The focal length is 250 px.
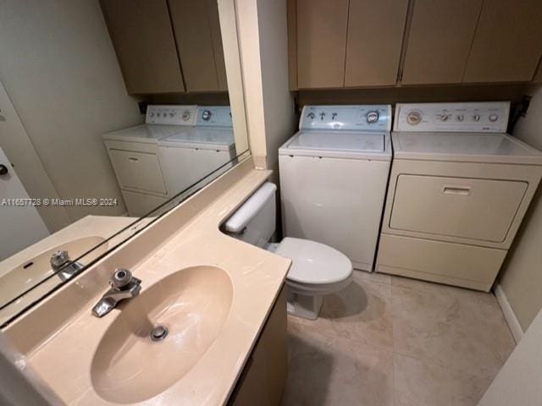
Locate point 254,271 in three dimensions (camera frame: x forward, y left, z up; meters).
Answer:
(0.87, 0.06, -0.24)

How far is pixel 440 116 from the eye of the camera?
5.81 ft

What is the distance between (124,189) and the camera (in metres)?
1.03

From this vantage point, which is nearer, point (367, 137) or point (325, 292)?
point (325, 292)

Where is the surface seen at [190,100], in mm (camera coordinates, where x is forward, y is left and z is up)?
(1616, 515, 662)

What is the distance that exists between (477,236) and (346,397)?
1209mm

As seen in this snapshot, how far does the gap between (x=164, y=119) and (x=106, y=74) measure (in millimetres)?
427

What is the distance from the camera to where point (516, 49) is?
1403mm

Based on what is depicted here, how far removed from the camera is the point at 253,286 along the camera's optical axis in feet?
2.65

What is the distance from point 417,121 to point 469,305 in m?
1.31

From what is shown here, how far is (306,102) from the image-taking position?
2193mm

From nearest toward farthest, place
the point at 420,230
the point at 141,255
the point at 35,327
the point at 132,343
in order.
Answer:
the point at 35,327, the point at 132,343, the point at 141,255, the point at 420,230

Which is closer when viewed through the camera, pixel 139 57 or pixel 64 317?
pixel 64 317

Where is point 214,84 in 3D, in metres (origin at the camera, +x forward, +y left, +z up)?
(1.54, 0.35, 0.73)

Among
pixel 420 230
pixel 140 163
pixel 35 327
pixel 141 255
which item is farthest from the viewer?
pixel 420 230

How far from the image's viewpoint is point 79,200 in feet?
2.81

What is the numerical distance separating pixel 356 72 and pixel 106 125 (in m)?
1.54

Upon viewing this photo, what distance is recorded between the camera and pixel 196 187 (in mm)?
1256

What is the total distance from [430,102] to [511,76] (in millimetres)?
455

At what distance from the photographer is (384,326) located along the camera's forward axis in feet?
5.16

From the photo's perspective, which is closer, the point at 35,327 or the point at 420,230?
the point at 35,327

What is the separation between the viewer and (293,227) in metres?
1.96

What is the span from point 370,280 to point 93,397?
178cm
